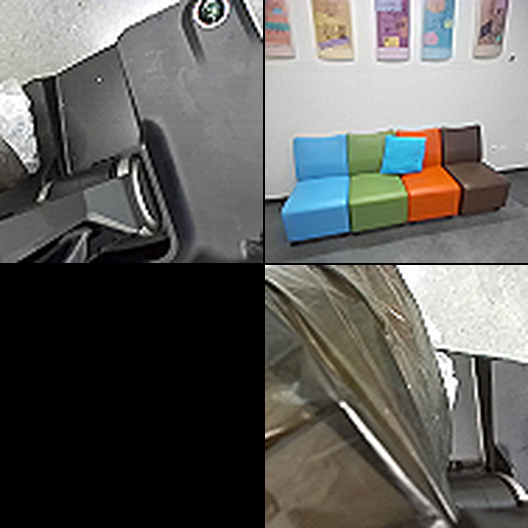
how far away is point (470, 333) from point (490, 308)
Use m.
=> Approximately 0.127 m.
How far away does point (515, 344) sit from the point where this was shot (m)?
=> Approximately 0.973 m.
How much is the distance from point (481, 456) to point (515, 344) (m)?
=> Approximately 0.585 m.
